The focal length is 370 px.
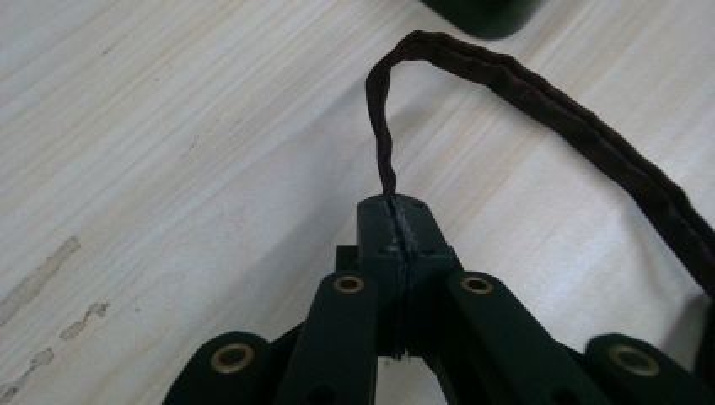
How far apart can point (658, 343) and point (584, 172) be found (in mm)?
64

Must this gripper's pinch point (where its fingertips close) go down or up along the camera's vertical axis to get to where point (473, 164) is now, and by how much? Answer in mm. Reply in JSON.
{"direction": "up", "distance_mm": 22}

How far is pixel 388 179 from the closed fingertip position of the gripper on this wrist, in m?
0.025

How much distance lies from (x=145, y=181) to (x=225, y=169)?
3.1 cm

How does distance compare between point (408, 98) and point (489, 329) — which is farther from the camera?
point (408, 98)

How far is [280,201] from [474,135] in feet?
0.257

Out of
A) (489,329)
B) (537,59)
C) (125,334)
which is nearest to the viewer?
(489,329)

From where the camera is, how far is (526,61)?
0.148 meters

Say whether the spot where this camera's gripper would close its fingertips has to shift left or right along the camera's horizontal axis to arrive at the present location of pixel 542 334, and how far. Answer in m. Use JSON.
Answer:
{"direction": "right", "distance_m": 0.021}

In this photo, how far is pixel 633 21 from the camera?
0.498 feet

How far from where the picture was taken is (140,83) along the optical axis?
147 mm

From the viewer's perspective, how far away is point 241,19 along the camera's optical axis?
15.3cm

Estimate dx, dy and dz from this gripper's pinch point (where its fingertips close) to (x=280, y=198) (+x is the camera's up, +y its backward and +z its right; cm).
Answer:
(0.9, -2.4, -3.8)

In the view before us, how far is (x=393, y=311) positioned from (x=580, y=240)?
3.54 inches

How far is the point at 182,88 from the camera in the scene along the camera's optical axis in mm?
147

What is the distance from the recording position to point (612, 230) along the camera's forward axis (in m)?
0.134

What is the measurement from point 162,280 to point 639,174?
7.07 inches

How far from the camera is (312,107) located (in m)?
0.145

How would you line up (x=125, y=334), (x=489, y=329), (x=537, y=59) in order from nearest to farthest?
(x=489, y=329) < (x=125, y=334) < (x=537, y=59)

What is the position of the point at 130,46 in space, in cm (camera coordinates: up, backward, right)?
(6.5, -15.1, -9.4)

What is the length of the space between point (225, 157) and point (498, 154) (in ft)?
0.344

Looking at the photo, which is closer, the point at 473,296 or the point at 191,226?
the point at 473,296

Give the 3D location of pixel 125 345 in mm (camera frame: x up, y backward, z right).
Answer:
(-50, -127, -81)

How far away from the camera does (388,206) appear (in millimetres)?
108

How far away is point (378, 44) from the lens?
150 mm

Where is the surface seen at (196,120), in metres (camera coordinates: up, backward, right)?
(0.032, -0.144, -0.064)
